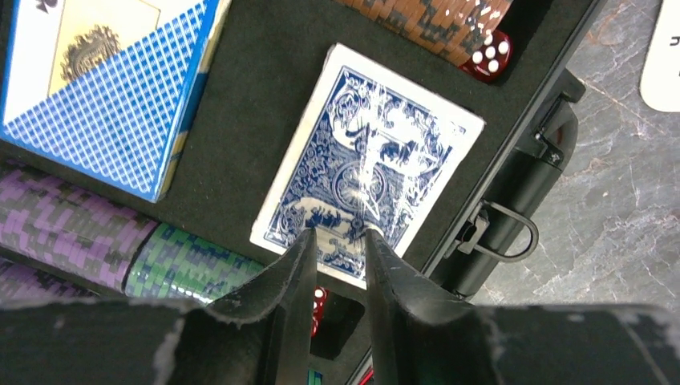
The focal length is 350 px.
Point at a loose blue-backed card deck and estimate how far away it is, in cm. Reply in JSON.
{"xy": [377, 152], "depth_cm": 13.9}
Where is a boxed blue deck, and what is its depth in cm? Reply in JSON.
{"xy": [112, 88], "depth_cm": 12.8}
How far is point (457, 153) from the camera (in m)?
0.14
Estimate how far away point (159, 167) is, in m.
0.14
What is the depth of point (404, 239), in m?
0.15
